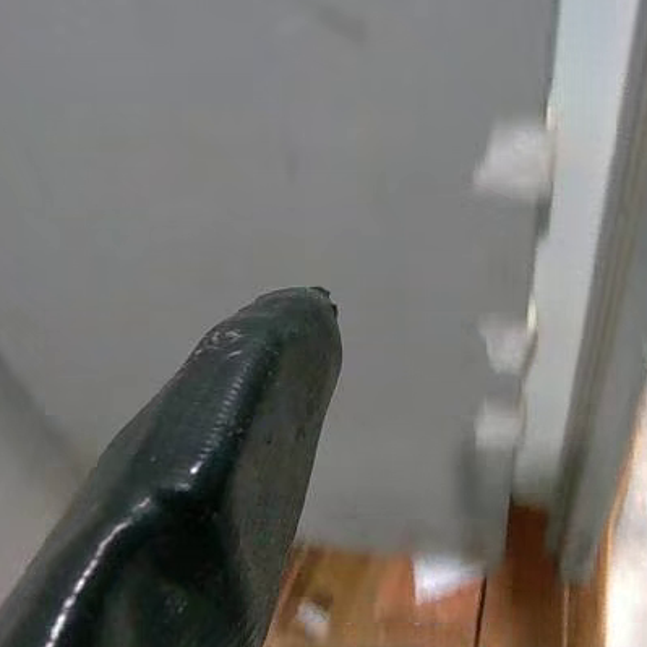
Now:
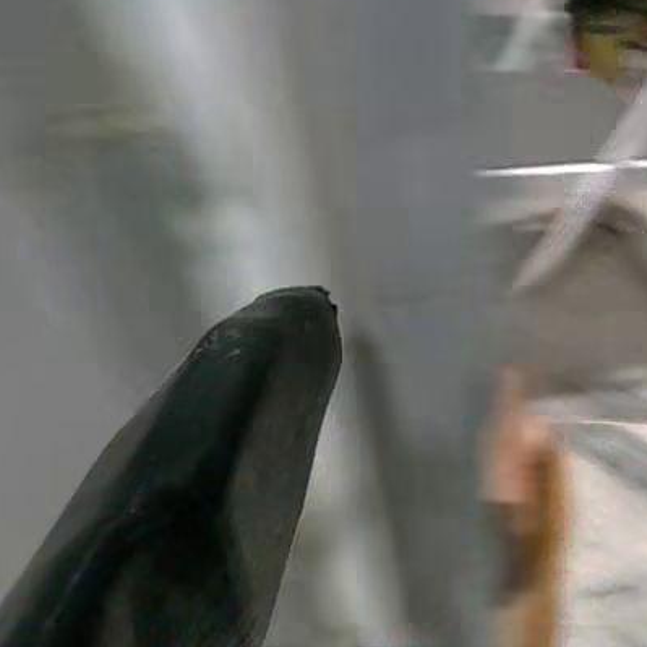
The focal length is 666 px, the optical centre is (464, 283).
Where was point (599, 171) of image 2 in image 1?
out of view
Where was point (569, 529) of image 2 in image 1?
out of view
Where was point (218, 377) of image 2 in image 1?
on the gripper
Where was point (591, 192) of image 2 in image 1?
out of view
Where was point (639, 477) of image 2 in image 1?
out of view
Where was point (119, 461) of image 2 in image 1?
on the gripper
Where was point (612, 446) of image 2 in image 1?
out of view
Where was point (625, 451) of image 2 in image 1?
out of view
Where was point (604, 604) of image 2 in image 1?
out of view
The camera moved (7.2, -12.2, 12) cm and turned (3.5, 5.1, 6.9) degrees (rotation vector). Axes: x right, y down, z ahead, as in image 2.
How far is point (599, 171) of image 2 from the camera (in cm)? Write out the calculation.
In image 1: out of view, so can't triangulate
Depth ≈ 90.2 cm
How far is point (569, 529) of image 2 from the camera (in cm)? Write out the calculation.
In image 1: out of view, so can't triangulate
Depth ≈ 92.4 cm
